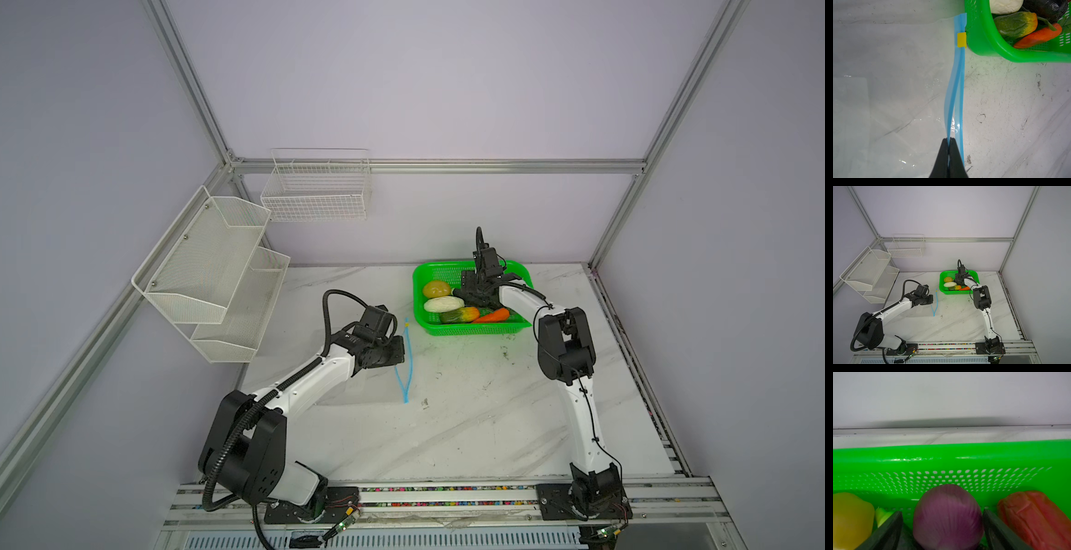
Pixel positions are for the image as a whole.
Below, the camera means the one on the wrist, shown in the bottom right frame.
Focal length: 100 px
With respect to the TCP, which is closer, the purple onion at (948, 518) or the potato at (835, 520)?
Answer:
The purple onion
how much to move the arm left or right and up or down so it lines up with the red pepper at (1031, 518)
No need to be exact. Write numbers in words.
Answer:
Eighty-nine millimetres right / five millimetres down
